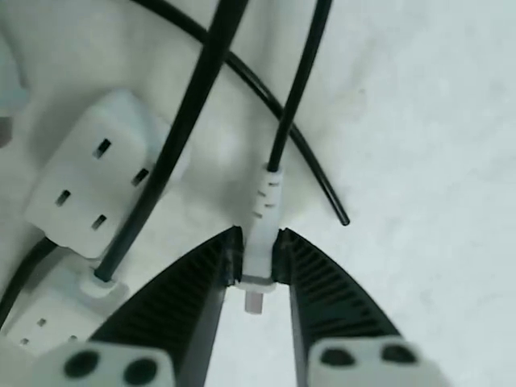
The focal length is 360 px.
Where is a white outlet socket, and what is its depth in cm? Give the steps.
Location: (93, 178)
Edge pixels: (56, 243), (139, 102)
Size in the image = √((139 − 56)² + (243 − 102)²) = 164 px
Real size ≈ 5.2 cm
Distance from the camera = focal length × real size ÷ size in the image = 360 × 5.2 ÷ 164 = 11.4 cm
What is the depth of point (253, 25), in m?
0.10
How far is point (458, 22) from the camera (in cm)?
9.7
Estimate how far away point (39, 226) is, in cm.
11.4
